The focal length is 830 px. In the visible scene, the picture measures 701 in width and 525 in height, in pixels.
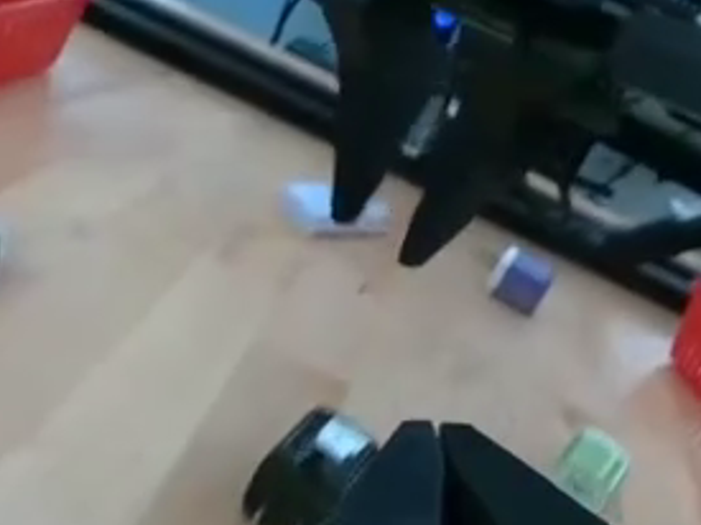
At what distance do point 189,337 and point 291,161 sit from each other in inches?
9.34

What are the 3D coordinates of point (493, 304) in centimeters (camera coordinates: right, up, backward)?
(8.7, -2.6, -50.7)

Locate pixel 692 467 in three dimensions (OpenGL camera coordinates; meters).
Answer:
(0.183, -0.110, -0.435)

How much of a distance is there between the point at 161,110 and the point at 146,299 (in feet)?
0.729

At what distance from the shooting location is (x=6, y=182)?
40.1 centimetres

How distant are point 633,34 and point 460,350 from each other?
0.829 ft

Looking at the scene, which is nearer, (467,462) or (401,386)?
(467,462)

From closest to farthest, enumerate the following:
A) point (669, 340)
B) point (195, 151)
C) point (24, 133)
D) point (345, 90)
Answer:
point (345, 90) → point (24, 133) → point (195, 151) → point (669, 340)

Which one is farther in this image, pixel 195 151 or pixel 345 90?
pixel 195 151

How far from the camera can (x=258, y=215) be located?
0.481 meters

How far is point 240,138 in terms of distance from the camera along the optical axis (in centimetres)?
56.8

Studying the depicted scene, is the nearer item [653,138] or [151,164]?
[151,164]

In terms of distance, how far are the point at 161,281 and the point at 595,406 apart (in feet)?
0.789

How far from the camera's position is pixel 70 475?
26.5cm

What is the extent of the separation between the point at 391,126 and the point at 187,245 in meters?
0.166

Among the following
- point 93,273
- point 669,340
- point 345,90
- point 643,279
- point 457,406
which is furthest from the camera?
point 643,279

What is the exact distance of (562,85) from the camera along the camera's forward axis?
23.5 centimetres

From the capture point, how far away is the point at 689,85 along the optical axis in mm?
202

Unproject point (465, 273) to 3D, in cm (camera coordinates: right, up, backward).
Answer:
(7.3, -0.8, -52.6)

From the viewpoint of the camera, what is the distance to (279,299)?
410 millimetres

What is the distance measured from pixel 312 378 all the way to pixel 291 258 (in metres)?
0.102

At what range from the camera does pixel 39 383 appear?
295mm

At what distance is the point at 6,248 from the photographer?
356 millimetres
